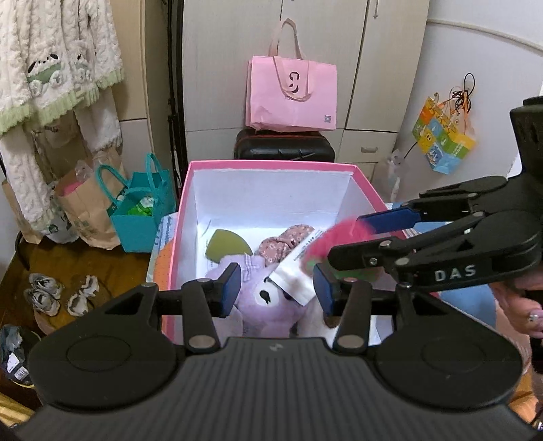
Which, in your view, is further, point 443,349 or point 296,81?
point 296,81

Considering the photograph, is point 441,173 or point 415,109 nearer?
point 441,173

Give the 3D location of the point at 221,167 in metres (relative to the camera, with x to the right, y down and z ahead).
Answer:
(-0.061, -0.048, 0.285)

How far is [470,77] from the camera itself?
66.8 cm

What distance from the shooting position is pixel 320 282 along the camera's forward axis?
125mm

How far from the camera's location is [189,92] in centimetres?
83.2

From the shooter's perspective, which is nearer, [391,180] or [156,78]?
[156,78]

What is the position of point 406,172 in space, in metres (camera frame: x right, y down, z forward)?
(0.685, -0.193, 1.187)

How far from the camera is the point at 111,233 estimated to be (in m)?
0.850

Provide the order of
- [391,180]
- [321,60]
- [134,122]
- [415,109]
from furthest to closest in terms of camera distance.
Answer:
1. [391,180]
2. [415,109]
3. [134,122]
4. [321,60]

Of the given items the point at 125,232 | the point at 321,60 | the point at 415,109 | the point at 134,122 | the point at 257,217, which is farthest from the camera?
the point at 415,109

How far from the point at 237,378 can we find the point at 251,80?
87.8 cm

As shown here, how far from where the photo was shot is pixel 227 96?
34.57 inches

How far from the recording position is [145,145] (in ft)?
3.345

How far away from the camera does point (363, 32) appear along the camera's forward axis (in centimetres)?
79.9

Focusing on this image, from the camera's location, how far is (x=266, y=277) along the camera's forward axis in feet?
0.730

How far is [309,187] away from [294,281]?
147 mm

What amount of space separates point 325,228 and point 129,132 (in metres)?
1.005

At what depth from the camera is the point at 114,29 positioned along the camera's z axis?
58.3 centimetres

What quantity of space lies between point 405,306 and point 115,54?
1.006 m

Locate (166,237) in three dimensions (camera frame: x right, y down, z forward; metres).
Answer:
(-0.155, 0.040, 0.341)

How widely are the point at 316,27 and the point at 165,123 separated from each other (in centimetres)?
80.7

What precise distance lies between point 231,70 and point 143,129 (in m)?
0.474
